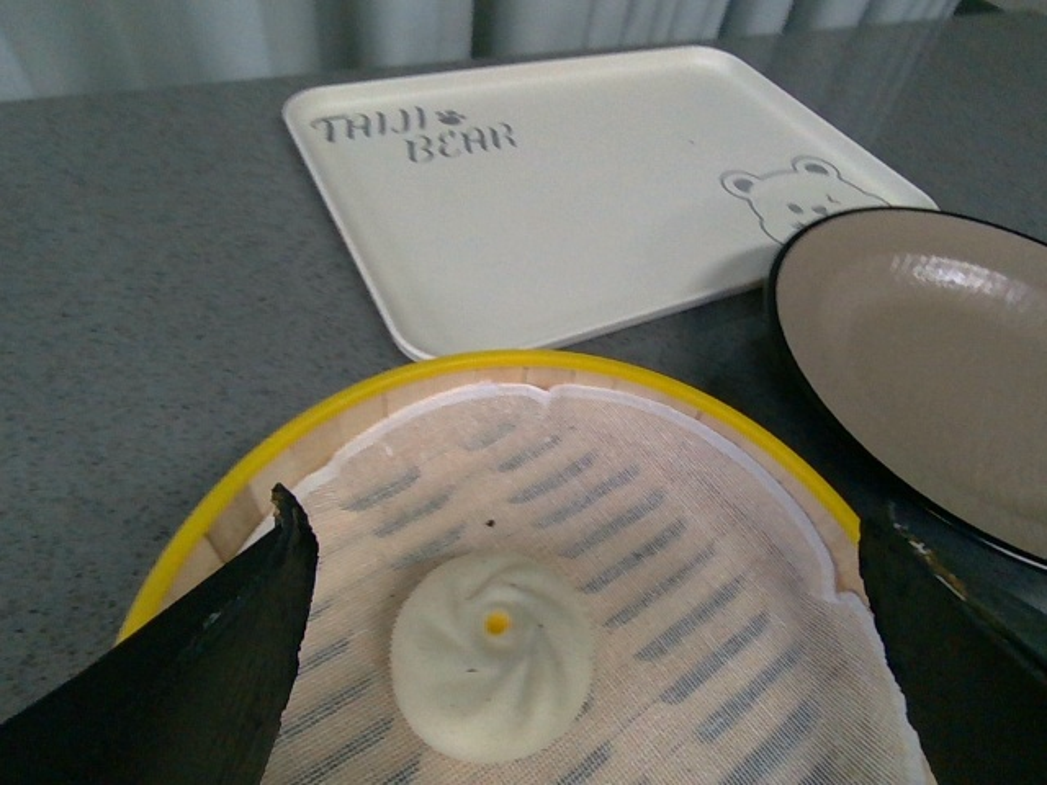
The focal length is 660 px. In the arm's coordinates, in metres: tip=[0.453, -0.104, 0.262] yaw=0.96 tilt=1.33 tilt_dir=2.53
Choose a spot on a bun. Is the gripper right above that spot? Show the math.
Bun: at (493, 654)
Going straight down, the gripper lands at: (538, 756)
Offset right in the image ≈ -0.013 m
Offset up in the image ≈ 0.020 m
Image right, in the arm's axes = (cos(yaw), sin(yaw)) = (cos(0.96), sin(0.96)) = (0.574, 0.819)
Image up, in the arm's axes = (-sin(yaw), cos(yaw)) = (-0.819, 0.574)
Move = offset right × image right + offset up × image up = -0.013 × (0.574, 0.819) + 0.020 × (-0.819, 0.574) = (-0.024, 0.001) m
Goal = tip + move = (0.453, -0.104) + (-0.024, 0.001) = (0.429, -0.103) m
Distance to move = √((-0.024)² + 0.001²) = 0.024 m
Lined up (within 0.02 m)? 0.024 ≥ 0.02, so no
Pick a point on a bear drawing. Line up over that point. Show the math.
Bear drawing: at (804, 195)
Going straight down, the gripper lands at: (538, 756)
Offset right in the image ≈ 0.187 m
Offset up in the image ≈ 0.360 m
Image right, in the arm's axes = (cos(yaw), sin(yaw)) = (cos(0.96), sin(0.96)) = (0.574, 0.819)
Image up, in the arm's axes = (-sin(yaw), cos(yaw)) = (-0.819, 0.574)
Move = offset right × image right + offset up × image up = 0.187 × (0.574, 0.819) + 0.360 × (-0.819, 0.574) = (-0.188, 0.360) m
Goal = tip + move = (0.453, -0.104) + (-0.188, 0.360) = (0.265, 0.256) m
Distance to move = √((-0.188)² + 0.360²) = 0.406 m
Lined up before moving (within 0.02 m)? 0.406 ≥ 0.02, so no
